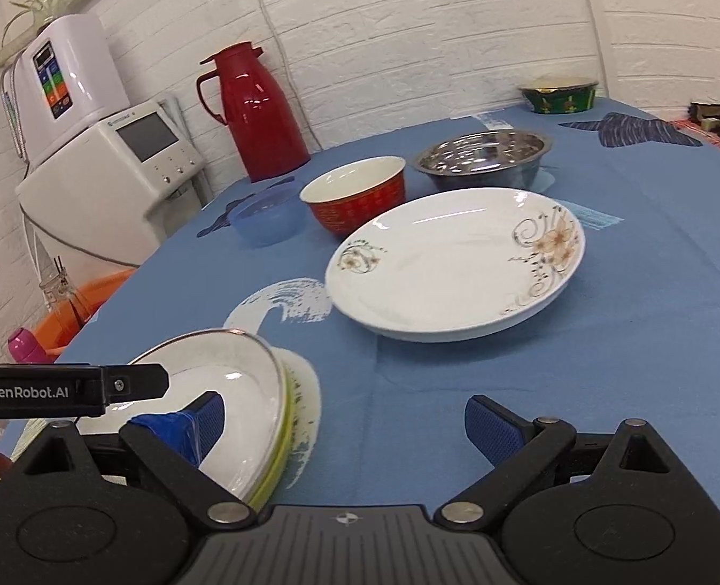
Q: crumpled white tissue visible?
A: No
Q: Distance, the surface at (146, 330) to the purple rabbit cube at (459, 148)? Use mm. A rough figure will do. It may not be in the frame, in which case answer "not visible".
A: not visible
Q: Distance of the surface at (608, 297) from the lens? Use mm. A rough figure will do.
A: ~215 mm
Q: Please report the distance between the lens and the round floral plate at (456, 261). Use mm. A rough figure will do. It may not be in the frame, in which case answer "not visible".
A: ~297 mm
